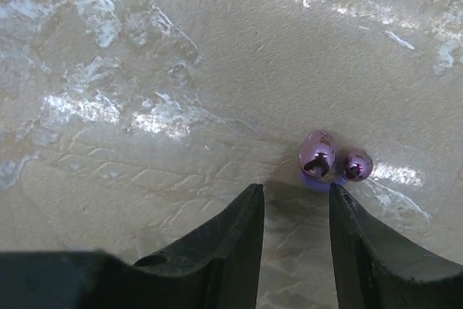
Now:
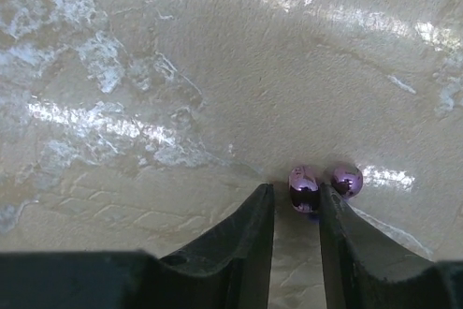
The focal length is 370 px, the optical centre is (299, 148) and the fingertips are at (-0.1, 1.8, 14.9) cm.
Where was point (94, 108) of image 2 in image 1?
[91, 63]
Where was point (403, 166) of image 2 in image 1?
[401, 125]
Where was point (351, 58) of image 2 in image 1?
[347, 12]
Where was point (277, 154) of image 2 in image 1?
[273, 111]
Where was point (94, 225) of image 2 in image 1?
[92, 182]
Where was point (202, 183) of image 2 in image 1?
[198, 141]
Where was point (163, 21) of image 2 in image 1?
out of view
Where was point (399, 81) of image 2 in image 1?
[397, 37]
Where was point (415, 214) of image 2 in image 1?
[414, 177]
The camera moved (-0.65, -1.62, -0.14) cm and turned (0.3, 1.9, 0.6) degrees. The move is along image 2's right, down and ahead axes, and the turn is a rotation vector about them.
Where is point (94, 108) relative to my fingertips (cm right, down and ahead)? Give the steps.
Same point in image 1: (91, 63)
Lens distortion: small
Without the rotation = (91, 63) rotated by (-0.3, -1.9, -0.6) degrees = (74, 66)
Parallax in y = 66 - 108 = -42 px
Pixels from centre = 66 - 148 = -82 px
Depth = (focal length * move down - pixels from centre * move ahead) / parallax = (370 * (-1.62) - (-82) * (-0.14)) / (-42) = (-599.4 - 11.48) / (-42) = -610.88 / (-42) = 14.5 cm
Right of the camera = (x - centre x) * depth / focal length = (94 - 299) * 14.5 / 370 = -8.0 cm
Down from the camera = (y - centre y) * depth / focal length = (108 - 148) * 14.5 / 370 = -1.6 cm
Offset = (right, down, depth) - fingertips = (-8.0, -1.6, 14.5) - (-0.1, 1.8, 14.9) = (-7.9, -3.4, -0.4) cm
Between the fingers? no
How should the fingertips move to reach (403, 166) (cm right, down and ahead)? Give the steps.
Same point in image 1: (401, 125)
Lens distortion: small
Without the rotation = (401, 125) rotated by (-0.3, -1.9, -0.6) degrees = (388, 126)
Parallax in y = 126 - 166 = -40 px
Pixels from centre = 126 - 148 = -22 px
Depth = (focal length * move down - pixels from centre * move ahead) / parallax = (370 * (-1.62) - (-22) * (-0.14)) / (-40) = (-599.4 - 3.08) / (-40) = -602.48 / (-40) = 15.1 cm
Right of the camera = (x - centre x) * depth / focal length = (403 - 299) * 15.1 / 370 = 4.2 cm
Down from the camera = (y - centre y) * depth / focal length = (166 - 148) * 15.1 / 370 = 0.7 cm
Offset = (right, down, depth) - fingertips = (4.2, 0.7, 15.1) - (-0.1, 1.8, 14.9) = (4.3, -1.1, 0.2) cm
Between the fingers? maybe
